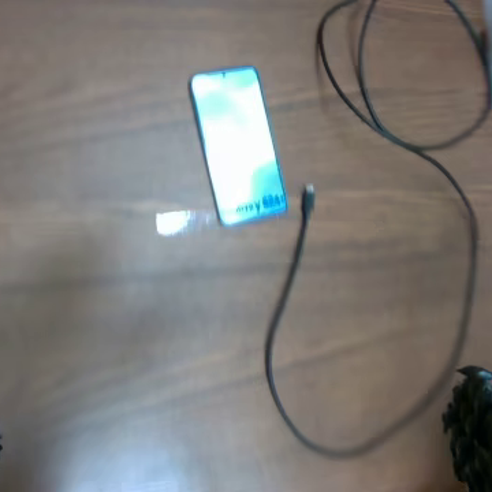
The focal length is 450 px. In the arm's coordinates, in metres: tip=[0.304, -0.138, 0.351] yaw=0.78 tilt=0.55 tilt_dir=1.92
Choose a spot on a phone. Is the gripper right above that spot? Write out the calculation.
Phone: at (243, 168)
Spot straight below the gripper: (118, 292)
Gap right in the picture: about 0.126 m
Gap up in the picture: about 0.130 m
Picture right, in the arm's axes = (cos(yaw), sin(yaw)) = (cos(0.78), sin(0.78)) = (0.711, 0.703)
Picture up, in the arm's axes = (-sin(yaw), cos(yaw)) = (-0.703, 0.711)
Move = gap right * picture right + gap up * picture up = 0.126 * (0.711, 0.703) + 0.130 * (-0.703, 0.711) = (-0.002, 0.181) m
New position = tip + move = (0.304, -0.138) + (-0.002, 0.181) = (0.302, 0.043) m
Length of the move = sqrt((-0.002)^2 + 0.181^2) = 0.181 m
Lined up (within 0.02 m)? 0.181 >= 0.02, so no
